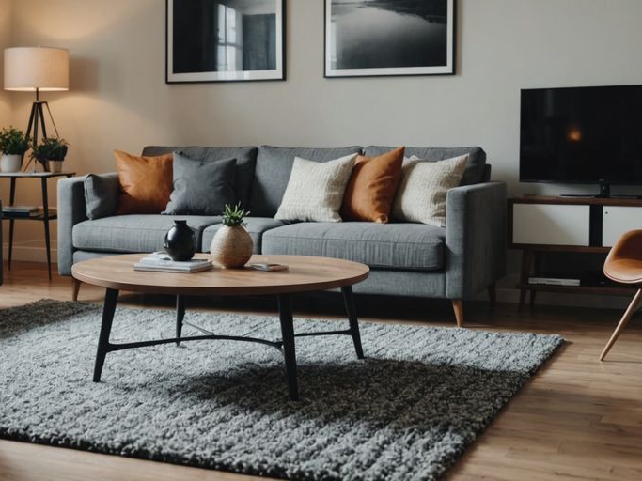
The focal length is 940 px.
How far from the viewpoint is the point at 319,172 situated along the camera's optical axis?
16.6 ft

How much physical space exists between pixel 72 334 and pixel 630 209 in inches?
108

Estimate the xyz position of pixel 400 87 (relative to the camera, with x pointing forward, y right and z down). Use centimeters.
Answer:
(553, 46, -89)

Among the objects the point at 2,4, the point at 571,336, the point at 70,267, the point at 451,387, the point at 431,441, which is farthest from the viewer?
the point at 2,4

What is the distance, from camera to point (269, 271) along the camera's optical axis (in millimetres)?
3477

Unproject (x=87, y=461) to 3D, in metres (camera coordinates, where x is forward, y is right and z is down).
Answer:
(2.55, -0.64, 0.61)

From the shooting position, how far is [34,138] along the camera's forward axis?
6.30 metres

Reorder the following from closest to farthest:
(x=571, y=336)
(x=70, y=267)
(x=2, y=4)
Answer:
(x=571, y=336) → (x=70, y=267) → (x=2, y=4)

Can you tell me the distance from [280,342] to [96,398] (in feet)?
2.23

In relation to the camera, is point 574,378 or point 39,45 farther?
point 39,45

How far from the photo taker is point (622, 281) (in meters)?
3.67

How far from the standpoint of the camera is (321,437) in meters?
2.71

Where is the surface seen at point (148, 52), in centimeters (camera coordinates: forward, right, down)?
(614, -113, -124)

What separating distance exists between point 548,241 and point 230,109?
2218 millimetres

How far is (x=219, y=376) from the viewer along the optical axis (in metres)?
3.39

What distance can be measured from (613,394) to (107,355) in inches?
75.0

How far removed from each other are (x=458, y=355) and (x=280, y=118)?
2.50m

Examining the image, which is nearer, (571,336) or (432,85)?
(571,336)

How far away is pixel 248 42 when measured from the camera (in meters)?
5.87

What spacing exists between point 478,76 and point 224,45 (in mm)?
1639

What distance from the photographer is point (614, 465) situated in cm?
256

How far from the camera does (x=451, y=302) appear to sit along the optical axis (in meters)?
5.11

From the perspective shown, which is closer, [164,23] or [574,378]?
[574,378]
